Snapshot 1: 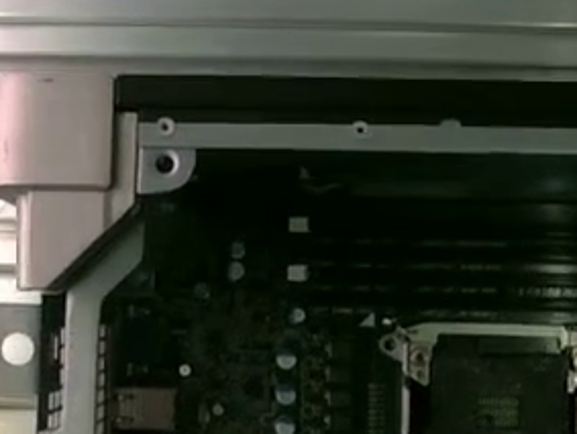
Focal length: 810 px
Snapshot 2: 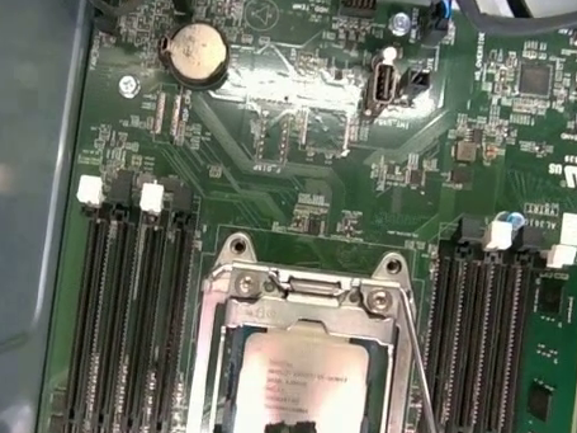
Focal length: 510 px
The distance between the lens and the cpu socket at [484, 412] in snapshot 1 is 34.9cm.
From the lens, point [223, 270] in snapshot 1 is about 35.2cm away.
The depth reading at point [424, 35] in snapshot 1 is 39.2cm.
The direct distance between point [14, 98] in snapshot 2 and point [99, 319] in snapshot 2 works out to 7.8cm.
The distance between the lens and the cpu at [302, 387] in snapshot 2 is 16.8cm.
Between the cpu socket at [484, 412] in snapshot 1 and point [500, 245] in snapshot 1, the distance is 7.2cm.
